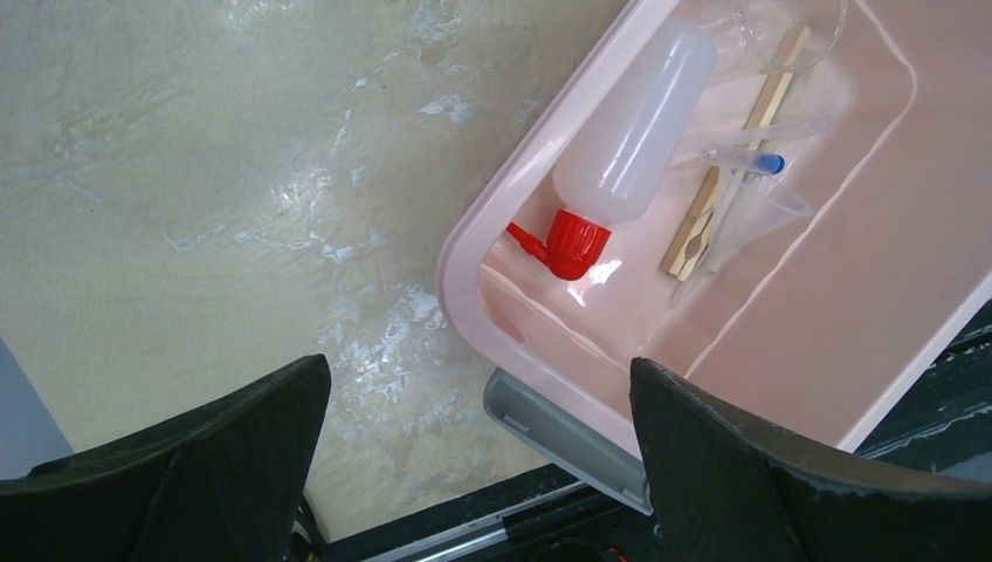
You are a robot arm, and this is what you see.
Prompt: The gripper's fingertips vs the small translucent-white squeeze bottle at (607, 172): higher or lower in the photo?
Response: Lower

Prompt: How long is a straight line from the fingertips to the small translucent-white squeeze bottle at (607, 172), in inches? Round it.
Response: About 7 in

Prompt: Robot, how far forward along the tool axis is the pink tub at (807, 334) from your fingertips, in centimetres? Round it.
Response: About 9 cm

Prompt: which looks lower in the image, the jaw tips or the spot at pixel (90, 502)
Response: The spot at pixel (90, 502)

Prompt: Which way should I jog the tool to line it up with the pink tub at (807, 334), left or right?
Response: Right

